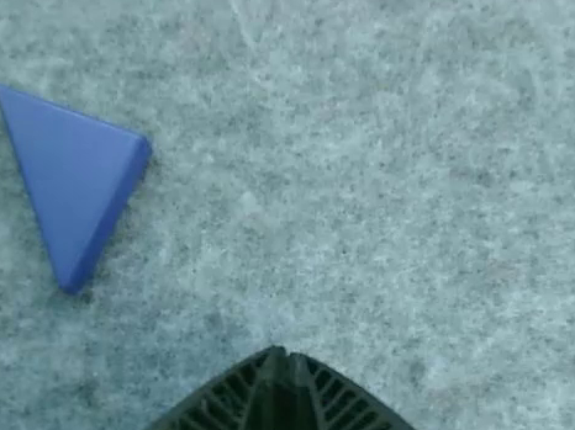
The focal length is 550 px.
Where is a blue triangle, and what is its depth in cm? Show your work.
Pixel: (69, 179)
Edge pixels: (27, 191), (151, 150)
Apparent span = √((151 - 27)² + (191 - 150)²) = 131 px
Actual span ≈ 3.4 cm
Distance from the camera = focal length · actual span / apparent span = 550 · 3.4 / 131 = 14.3 cm
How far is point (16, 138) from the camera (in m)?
0.15
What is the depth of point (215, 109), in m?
0.16
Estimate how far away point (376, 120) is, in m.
0.16
